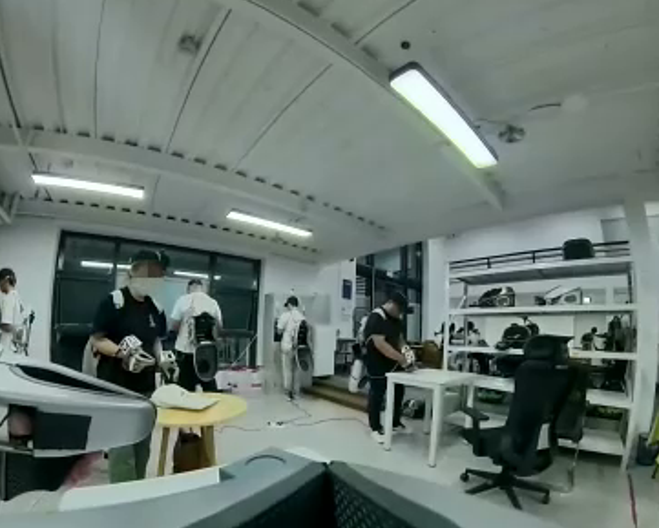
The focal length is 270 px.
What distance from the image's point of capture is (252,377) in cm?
433.5

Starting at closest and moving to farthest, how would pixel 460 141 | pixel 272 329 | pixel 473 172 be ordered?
pixel 460 141
pixel 473 172
pixel 272 329

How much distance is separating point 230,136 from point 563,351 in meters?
3.12

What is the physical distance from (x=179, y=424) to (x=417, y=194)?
353.5 centimetres

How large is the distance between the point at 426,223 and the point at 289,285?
9.565 feet

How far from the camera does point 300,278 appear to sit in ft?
19.28

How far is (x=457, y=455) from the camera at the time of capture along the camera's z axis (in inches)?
79.63

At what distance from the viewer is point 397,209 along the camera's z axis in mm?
4058

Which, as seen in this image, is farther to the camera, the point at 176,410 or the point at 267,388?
the point at 267,388

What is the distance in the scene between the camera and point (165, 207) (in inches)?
157.01

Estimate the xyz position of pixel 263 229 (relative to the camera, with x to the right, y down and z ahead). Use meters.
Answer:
(-1.171, -0.642, 5.006)

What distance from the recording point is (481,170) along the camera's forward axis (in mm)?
2825

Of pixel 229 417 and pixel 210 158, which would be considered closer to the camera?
pixel 229 417

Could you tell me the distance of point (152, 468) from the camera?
156.7 centimetres

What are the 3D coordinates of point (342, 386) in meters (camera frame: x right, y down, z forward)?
(0.224, 2.104, 4.455)

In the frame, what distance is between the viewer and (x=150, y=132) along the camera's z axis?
7.824ft

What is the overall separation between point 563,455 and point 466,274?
2.20 metres

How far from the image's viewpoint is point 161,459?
105.7 cm

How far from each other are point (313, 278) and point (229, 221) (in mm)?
2211

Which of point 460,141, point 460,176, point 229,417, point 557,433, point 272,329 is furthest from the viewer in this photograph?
point 272,329

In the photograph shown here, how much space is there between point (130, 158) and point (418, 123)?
267.1 centimetres

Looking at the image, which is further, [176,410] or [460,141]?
[460,141]

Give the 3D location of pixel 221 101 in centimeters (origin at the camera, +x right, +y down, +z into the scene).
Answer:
(-86.1, -136.7, 215.1)
